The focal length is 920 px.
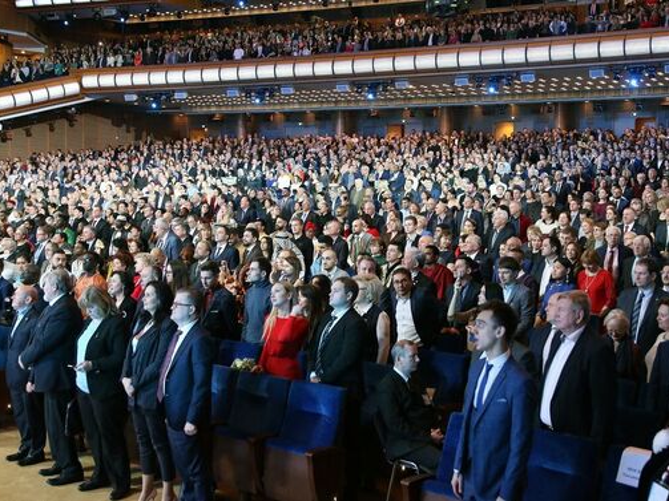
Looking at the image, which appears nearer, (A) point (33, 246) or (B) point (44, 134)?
(A) point (33, 246)

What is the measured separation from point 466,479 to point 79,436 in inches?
155

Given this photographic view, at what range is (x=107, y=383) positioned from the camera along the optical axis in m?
5.66

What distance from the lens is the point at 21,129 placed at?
1210 inches

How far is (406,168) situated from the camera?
1810cm

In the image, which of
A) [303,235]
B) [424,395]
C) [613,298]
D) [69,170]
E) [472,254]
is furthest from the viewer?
[69,170]

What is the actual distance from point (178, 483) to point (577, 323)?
303cm

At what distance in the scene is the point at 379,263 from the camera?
29.0 ft

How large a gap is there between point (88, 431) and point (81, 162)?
19.1 meters

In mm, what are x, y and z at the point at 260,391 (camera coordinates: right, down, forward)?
(-448, 848, 5557)

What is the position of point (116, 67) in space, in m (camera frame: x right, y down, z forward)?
(-6.89, -5.80, 29.28)

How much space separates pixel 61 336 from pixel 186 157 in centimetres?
1872

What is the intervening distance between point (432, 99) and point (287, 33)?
4.99 meters

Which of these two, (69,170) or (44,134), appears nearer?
(69,170)

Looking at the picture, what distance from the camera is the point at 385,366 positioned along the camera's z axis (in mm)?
5386

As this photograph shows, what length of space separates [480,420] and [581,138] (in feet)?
61.2

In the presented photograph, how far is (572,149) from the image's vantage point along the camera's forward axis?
62.6 feet

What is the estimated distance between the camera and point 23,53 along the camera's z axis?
35.0m

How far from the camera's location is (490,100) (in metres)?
28.3

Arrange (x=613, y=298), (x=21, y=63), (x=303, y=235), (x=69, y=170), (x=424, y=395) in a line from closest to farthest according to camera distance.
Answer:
(x=424, y=395) → (x=613, y=298) → (x=303, y=235) → (x=69, y=170) → (x=21, y=63)

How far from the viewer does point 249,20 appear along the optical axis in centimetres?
3504

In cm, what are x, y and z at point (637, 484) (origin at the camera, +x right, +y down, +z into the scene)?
(122, 94, 368)

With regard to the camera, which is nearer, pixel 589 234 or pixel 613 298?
pixel 613 298
